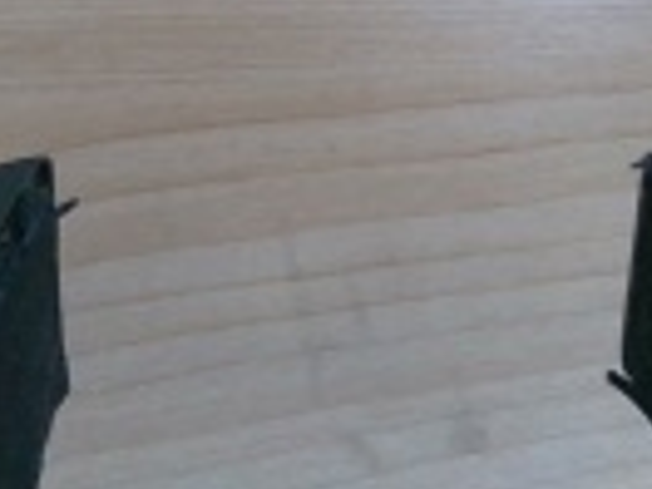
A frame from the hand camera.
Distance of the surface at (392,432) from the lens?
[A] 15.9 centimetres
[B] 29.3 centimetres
[A] 15.9 centimetres
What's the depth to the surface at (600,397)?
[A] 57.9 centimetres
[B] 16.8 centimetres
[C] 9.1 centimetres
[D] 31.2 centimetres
[B] 16.8 centimetres
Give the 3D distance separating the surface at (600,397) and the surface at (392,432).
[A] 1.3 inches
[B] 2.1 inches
[A] 1.3 inches
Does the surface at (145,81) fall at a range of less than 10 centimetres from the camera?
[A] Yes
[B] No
[B] No
